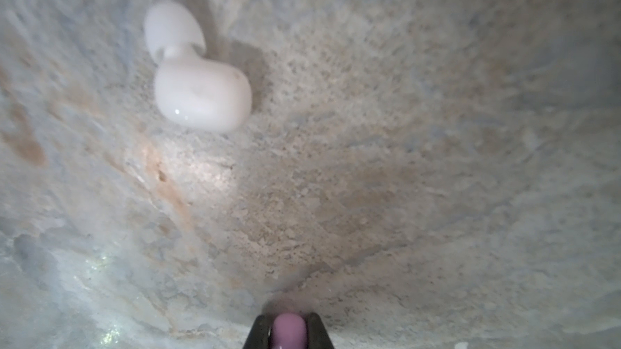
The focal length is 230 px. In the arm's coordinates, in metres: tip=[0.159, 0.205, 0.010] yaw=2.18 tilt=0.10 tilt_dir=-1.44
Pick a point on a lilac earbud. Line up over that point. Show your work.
Lilac earbud: at (287, 343)
Going straight down, the gripper lands at: (280, 329)
Error right in the picture ≈ 0.004 m
Error up in the picture ≈ 0.004 m
Picture right, in the arm's axes = (cos(yaw), sin(yaw)) = (cos(2.18), sin(2.18)) = (-0.572, 0.820)
Picture up, in the arm's axes = (-sin(yaw), cos(yaw)) = (-0.820, -0.572)
Move = error right × picture right + error up × picture up = 0.004 × (-0.572, 0.820) + 0.004 × (-0.820, -0.572) = (-0.006, 0.001) m
Target = tip + move = (0.159, 0.205) + (-0.006, 0.001) = (0.153, 0.206) m
Length of the move = √((-0.006)² + 0.001²) = 0.006 m
Already lined up (within 0.02 m)? 0.006 < 0.02, so yes
